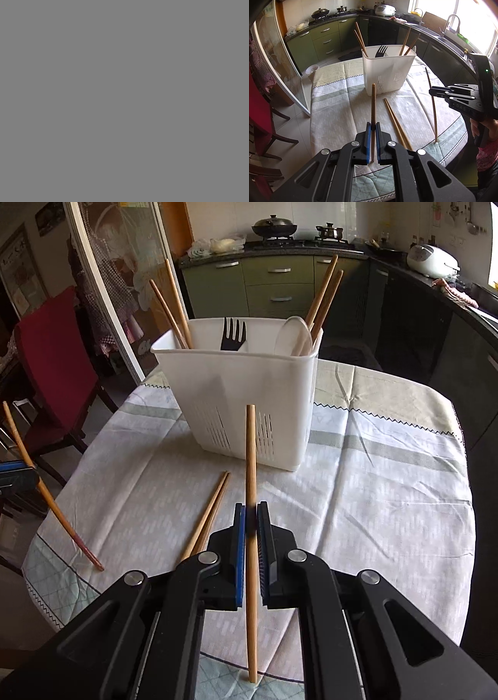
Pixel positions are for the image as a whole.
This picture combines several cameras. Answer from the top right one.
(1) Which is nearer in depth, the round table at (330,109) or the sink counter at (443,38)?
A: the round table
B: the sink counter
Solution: A
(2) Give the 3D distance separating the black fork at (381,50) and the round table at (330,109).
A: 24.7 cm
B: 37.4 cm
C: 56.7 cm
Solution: A
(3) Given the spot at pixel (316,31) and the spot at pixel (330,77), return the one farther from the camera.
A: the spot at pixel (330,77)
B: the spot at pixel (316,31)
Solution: B
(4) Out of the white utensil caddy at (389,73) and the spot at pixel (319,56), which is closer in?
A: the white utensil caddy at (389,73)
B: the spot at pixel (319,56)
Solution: A
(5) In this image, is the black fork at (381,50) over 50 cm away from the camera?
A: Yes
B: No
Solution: B
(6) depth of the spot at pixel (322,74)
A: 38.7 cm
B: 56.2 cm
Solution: A
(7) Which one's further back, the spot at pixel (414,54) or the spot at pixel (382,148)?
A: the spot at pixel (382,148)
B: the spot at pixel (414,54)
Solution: B
